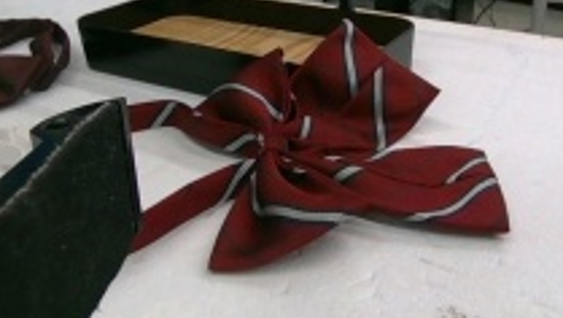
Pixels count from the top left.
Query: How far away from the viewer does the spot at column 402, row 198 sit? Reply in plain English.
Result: Looking through the camera, the spot at column 402, row 198 is about 0.226 m away.
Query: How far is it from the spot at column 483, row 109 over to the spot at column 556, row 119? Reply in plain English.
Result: Going straight from the spot at column 483, row 109 to the spot at column 556, row 119 covers 0.037 m.
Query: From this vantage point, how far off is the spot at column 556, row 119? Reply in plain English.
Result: The spot at column 556, row 119 appears at a camera distance of 0.286 m.
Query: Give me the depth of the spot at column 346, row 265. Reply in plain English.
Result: The estimated depth of the spot at column 346, row 265 from the camera is 0.204 m.
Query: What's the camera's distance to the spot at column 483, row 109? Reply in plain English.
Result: Relative to the camera, the spot at column 483, row 109 sits at a depth of 0.301 m.
